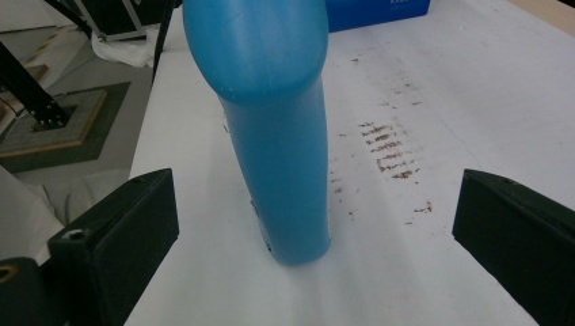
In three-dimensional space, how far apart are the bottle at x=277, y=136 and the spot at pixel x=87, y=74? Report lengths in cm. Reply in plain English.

The direct distance between the bottle at x=277, y=136 and the spot at pixel x=87, y=74 works out to 214.5 centimetres.

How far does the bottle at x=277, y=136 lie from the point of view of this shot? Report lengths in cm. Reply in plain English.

By my estimate, the bottle at x=277, y=136 is 10.9 centimetres from the camera.

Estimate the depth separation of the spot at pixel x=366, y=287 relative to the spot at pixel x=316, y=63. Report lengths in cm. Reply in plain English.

The extra depth of the spot at pixel x=366, y=287 over the spot at pixel x=316, y=63 is 9.1 centimetres.

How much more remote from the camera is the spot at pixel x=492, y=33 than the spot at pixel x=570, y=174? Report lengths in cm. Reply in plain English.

From the camera, the spot at pixel x=492, y=33 is more distant than the spot at pixel x=570, y=174 by 14.3 centimetres.

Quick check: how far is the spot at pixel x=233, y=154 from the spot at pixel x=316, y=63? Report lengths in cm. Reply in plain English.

A string stretched from the spot at pixel x=233, y=154 to the spot at pixel x=316, y=63 would measure 19.5 centimetres.

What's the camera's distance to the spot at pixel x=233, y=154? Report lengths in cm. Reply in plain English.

The camera is separated from the spot at pixel x=233, y=154 by 28.0 centimetres.

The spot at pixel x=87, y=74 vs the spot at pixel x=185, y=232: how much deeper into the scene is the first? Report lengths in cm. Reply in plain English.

The spot at pixel x=87, y=74 is more remote from the camera than the spot at pixel x=185, y=232 by 156.3 centimetres.

